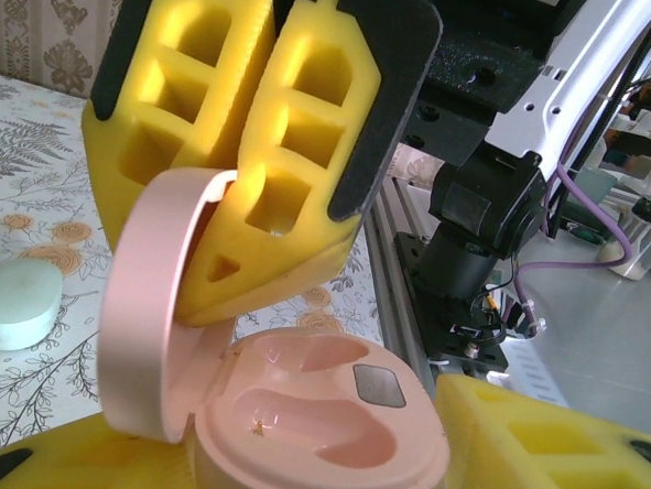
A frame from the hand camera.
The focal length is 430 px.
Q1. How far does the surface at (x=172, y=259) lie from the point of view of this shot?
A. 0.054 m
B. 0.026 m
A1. A.

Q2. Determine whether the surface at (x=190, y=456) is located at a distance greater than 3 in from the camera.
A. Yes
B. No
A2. B.

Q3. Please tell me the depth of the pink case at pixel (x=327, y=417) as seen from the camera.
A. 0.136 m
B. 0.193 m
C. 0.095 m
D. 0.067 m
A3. D.

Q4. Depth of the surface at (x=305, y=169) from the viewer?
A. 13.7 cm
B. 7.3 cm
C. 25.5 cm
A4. B.

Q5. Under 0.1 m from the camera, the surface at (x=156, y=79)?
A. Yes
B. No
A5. A.

